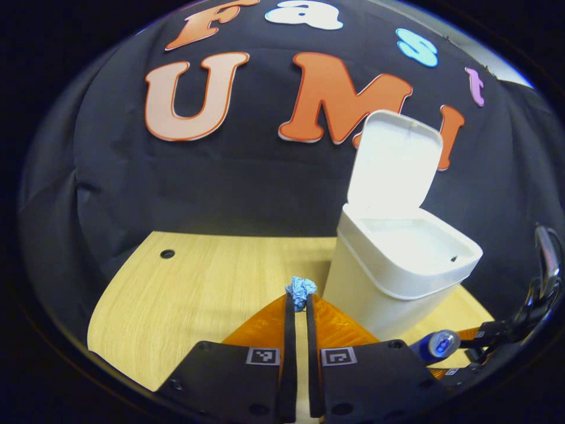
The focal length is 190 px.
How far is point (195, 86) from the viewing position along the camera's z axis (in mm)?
332

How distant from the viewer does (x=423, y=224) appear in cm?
31.1

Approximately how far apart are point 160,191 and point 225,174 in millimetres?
217

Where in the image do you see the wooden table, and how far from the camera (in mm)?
(186, 294), 373 mm

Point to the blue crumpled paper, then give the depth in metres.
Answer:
[301, 290], 0.135 metres

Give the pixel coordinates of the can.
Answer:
[439, 344]

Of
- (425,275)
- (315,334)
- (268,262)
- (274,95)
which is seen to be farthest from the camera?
(268,262)

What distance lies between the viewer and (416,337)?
0.250 metres

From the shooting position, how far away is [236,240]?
0.599 metres

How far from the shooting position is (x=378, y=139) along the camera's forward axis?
0.836ft

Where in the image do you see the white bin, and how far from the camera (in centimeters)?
(392, 282), 13.1 centimeters

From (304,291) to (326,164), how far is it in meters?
0.440

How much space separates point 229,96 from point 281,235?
0.494m

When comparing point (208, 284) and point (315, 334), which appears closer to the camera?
point (315, 334)

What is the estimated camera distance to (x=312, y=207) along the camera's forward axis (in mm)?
571

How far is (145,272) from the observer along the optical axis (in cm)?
40.5

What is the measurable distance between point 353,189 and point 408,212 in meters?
0.147

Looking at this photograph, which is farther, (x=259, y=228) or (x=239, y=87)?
(x=259, y=228)

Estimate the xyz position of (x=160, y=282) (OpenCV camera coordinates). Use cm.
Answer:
(-32.6, 20.6, 39.0)

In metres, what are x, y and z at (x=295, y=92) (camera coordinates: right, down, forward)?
(0.024, -0.337, 0.379)

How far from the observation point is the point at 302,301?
0.127 meters
